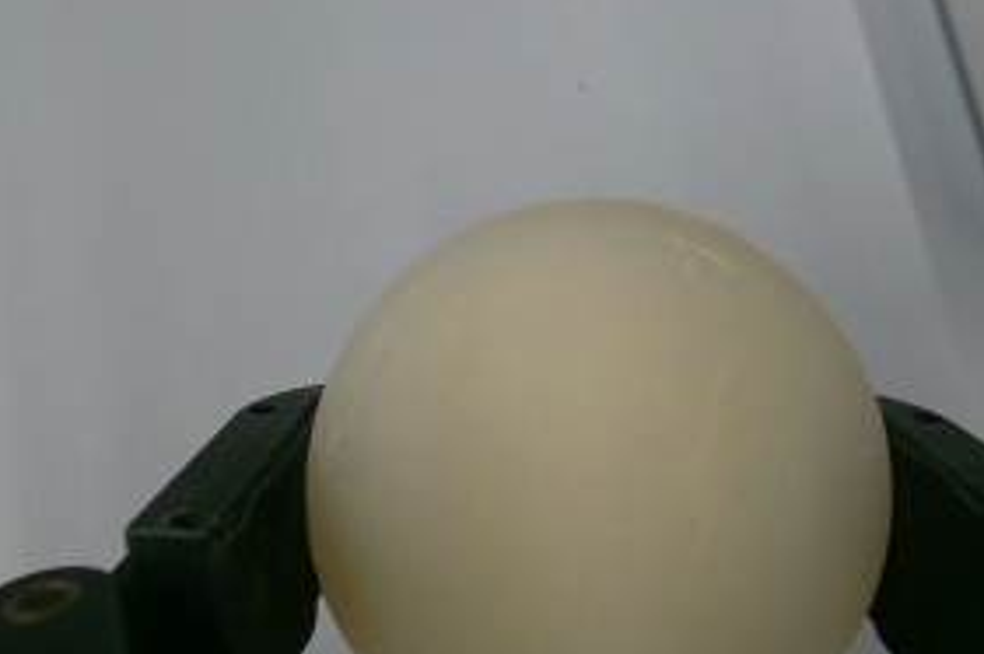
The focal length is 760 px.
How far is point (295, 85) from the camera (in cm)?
17.1
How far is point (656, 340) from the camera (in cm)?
6.8
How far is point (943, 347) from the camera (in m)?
0.152
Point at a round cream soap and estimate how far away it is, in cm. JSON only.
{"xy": [597, 466], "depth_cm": 6.7}
